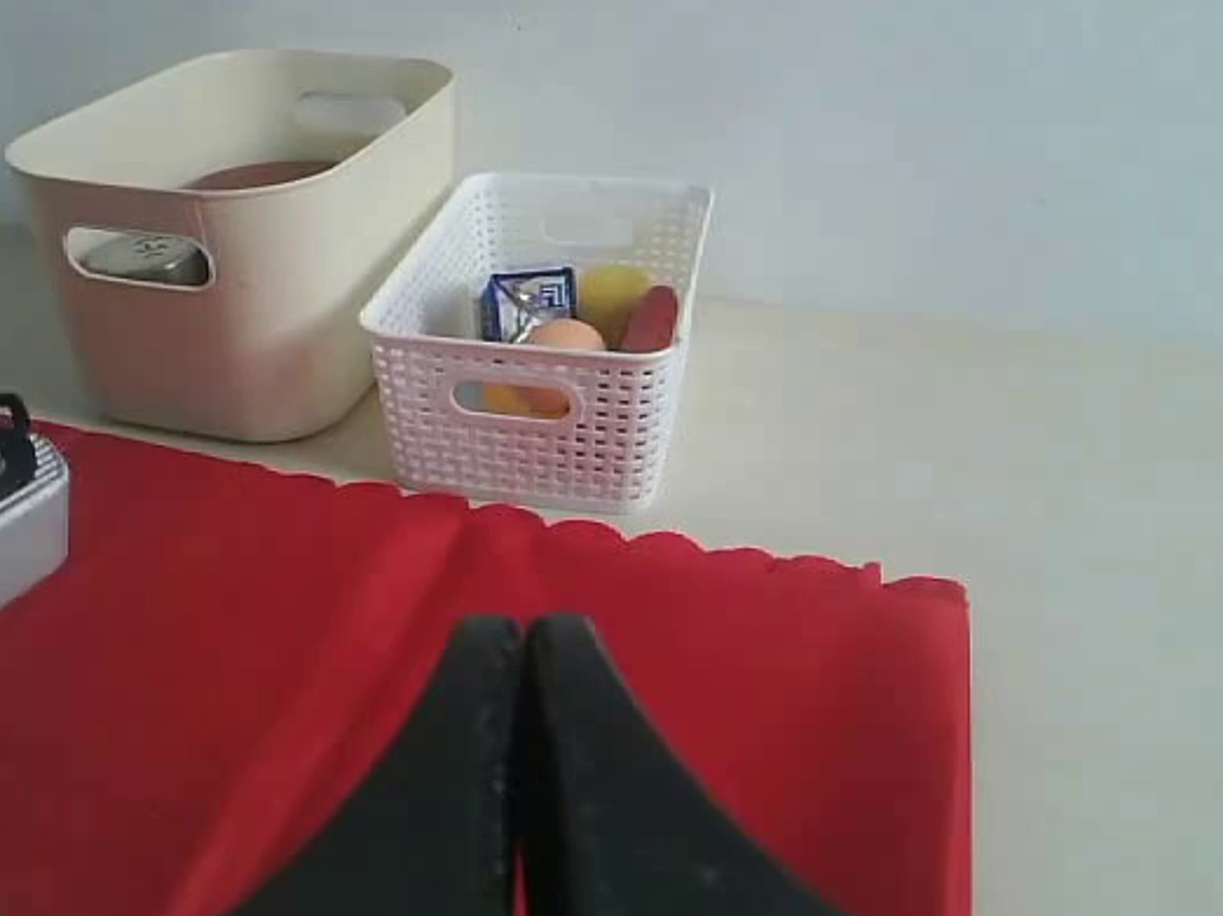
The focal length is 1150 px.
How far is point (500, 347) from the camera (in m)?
0.50
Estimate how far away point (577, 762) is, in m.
0.09
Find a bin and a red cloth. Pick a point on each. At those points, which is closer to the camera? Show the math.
Bin: pixel (242, 305), depth ≈ 54.6 cm
Red cloth: pixel (708, 682), depth ≈ 43.5 cm
Depths: 43.5 < 54.6
Closer: red cloth
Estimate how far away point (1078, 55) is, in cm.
60.2
